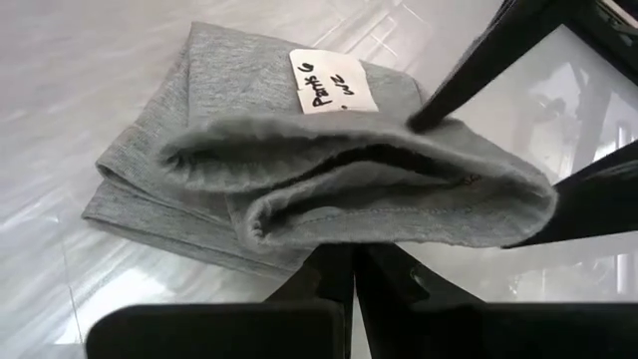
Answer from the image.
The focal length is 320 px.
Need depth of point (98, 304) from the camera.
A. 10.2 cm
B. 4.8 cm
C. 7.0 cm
A
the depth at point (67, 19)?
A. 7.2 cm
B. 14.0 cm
B
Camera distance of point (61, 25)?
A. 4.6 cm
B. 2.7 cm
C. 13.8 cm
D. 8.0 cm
C
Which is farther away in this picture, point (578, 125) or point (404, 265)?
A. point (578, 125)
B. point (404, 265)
A
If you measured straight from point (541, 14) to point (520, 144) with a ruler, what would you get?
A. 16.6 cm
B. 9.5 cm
A
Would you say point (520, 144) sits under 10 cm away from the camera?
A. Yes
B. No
B
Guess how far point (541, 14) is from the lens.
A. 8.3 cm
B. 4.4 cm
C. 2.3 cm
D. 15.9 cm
A
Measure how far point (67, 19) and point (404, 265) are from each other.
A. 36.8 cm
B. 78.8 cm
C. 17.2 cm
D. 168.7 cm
C
